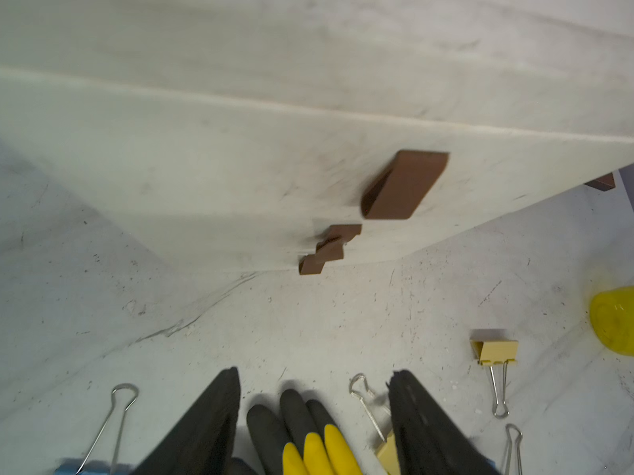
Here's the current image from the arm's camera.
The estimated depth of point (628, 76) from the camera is seven centimetres.
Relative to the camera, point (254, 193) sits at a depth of eleven centimetres.
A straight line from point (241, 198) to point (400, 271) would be twenty-five centimetres long.
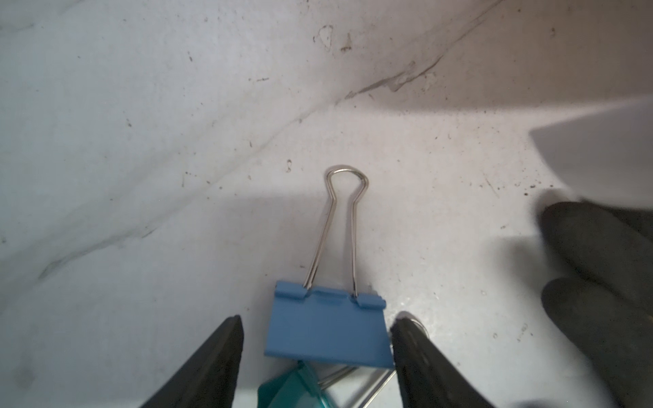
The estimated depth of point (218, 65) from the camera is eleven centimetres.
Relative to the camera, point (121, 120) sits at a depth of ten centimetres.
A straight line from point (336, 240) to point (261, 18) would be eleven centimetres long.
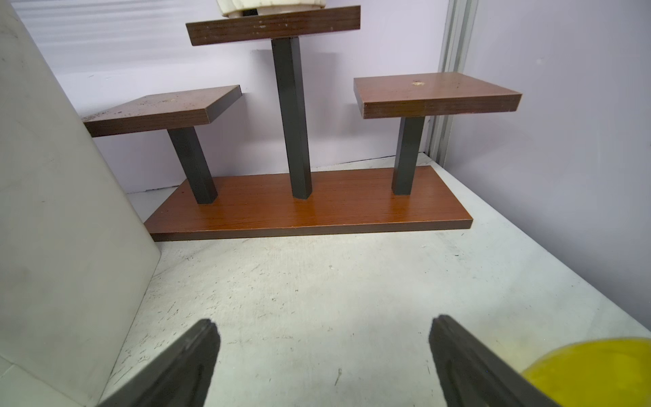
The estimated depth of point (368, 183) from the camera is thirty-nine centimetres.
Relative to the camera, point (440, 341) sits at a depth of nine centimetres.
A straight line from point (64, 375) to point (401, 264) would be thirty centimetres long.
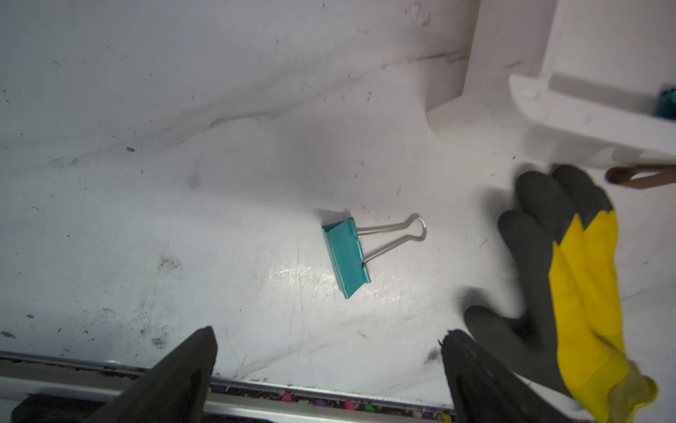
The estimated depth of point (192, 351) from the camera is eight centimetres.
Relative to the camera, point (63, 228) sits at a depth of seventeen centimetres.
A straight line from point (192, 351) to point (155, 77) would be seventeen centimetres long.
